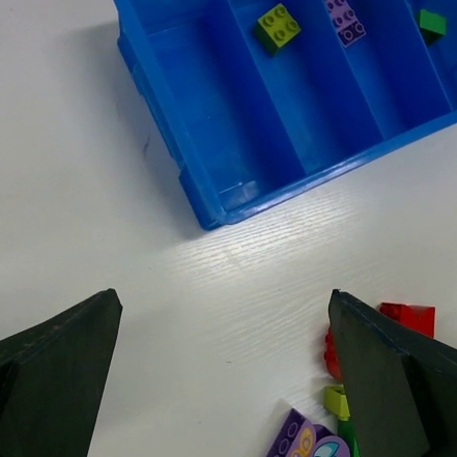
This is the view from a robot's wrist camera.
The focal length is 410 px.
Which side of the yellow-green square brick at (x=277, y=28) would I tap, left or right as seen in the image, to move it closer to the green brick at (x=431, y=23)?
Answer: left
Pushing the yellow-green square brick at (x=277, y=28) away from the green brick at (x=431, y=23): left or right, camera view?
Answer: left
